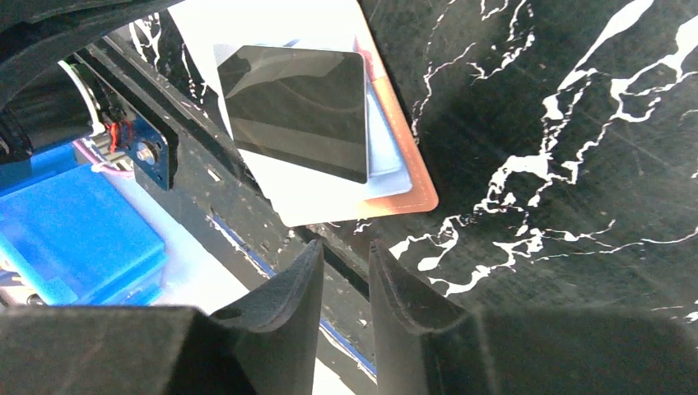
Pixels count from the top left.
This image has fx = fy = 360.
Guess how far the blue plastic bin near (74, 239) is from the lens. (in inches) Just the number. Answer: 13.9
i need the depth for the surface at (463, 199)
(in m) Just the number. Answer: 0.146
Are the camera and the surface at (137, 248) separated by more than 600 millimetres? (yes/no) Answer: No.
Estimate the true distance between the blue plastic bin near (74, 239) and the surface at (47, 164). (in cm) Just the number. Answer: 9.5
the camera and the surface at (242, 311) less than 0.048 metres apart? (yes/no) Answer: No.
